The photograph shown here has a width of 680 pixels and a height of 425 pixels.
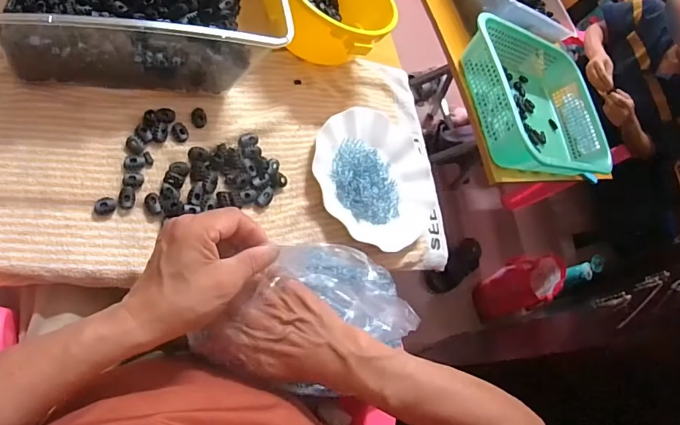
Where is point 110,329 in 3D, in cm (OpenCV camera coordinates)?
(-16.1, 8.8, 28.8)

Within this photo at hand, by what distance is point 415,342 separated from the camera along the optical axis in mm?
1286

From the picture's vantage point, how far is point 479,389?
1.236 feet

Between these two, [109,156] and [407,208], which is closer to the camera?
[109,156]

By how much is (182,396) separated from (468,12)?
2.926 feet

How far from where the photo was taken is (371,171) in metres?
0.554

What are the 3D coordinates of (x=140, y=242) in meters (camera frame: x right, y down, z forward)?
(-0.196, 0.033, 0.415)

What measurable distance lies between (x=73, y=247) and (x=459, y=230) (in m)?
1.235

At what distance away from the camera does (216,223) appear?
32.8 cm

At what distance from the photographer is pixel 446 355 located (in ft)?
4.272

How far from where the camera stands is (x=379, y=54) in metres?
0.716

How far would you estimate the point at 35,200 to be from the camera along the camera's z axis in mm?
368

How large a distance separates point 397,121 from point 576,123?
589mm

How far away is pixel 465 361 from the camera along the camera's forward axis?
132.0 centimetres

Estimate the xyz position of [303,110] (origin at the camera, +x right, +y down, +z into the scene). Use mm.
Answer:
(-45, -133, 577)

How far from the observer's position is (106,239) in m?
0.397

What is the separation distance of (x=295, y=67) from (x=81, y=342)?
1.437ft

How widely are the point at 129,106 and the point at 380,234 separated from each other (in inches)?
13.04

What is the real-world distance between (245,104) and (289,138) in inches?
2.69
